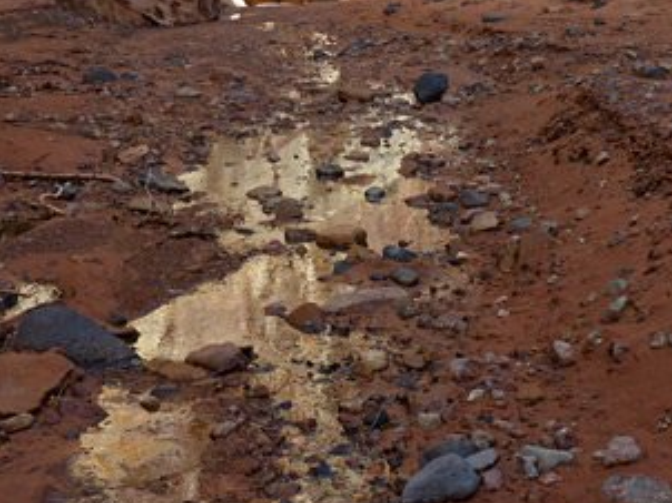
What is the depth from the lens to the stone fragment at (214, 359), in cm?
293.0
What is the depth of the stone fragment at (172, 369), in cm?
289.5
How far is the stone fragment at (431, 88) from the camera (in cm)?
650.8
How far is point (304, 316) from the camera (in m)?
3.30
